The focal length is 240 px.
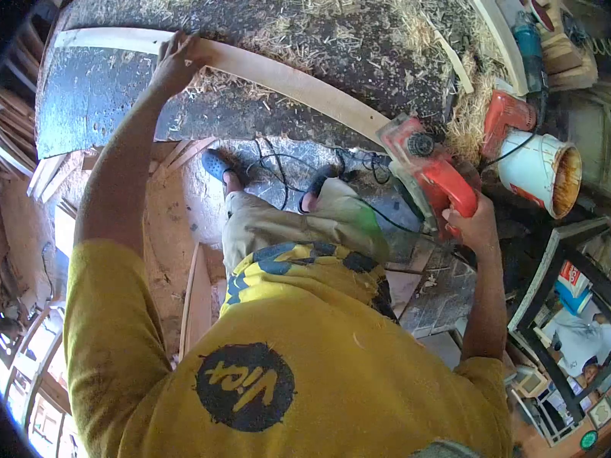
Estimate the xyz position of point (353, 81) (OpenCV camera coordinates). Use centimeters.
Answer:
(8.6, -27.8, 37.1)

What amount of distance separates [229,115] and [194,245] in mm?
1139

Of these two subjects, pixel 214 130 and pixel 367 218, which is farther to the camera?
pixel 367 218

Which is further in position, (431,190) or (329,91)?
(329,91)

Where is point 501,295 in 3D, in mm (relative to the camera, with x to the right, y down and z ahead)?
(325, 112, 277)

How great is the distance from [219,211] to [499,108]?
1310 millimetres

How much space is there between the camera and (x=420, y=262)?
1.50 meters

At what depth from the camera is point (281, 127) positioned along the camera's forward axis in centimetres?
41.7

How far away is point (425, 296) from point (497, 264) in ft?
5.41

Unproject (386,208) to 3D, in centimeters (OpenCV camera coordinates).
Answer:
(44.6, -11.4, 123.8)

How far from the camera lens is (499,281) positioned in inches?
10.96

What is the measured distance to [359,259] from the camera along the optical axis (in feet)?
1.62

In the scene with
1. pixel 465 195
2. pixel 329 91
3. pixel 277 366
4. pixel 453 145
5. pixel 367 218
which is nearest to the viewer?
pixel 277 366

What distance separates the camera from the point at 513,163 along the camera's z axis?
1.217 feet

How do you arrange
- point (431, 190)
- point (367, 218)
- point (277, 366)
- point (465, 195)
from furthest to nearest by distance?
point (367, 218)
point (431, 190)
point (465, 195)
point (277, 366)

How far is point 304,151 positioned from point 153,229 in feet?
3.53

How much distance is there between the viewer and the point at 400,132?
0.35 m

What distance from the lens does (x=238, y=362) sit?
0.16 metres

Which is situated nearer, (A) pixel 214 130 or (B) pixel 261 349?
(B) pixel 261 349

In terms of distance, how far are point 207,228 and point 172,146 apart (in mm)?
518

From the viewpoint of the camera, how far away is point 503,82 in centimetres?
32.5

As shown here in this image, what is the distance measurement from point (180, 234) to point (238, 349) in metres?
1.37

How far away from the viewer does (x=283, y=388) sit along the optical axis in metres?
0.14
